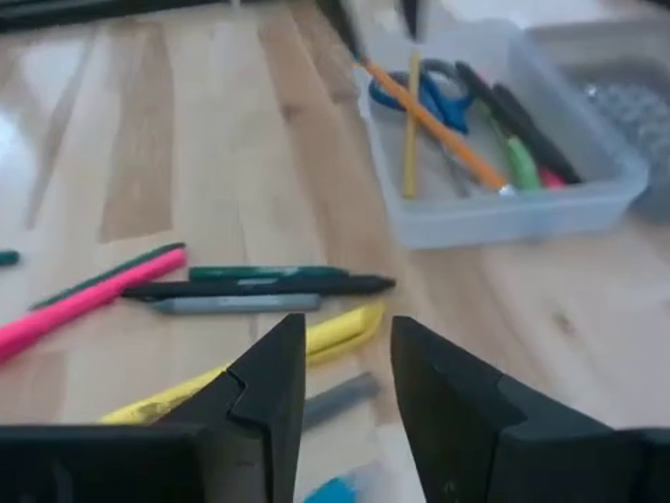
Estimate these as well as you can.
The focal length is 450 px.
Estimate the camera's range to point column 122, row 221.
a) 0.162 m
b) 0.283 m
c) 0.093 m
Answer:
b
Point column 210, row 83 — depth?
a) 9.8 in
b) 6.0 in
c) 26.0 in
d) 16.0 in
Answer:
d
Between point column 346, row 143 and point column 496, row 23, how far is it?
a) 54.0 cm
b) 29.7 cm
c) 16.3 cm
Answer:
c
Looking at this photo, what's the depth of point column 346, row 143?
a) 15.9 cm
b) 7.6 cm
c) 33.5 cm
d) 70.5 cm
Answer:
c
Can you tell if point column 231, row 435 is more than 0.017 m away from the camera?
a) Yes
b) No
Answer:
a
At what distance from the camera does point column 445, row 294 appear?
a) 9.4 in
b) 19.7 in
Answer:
a
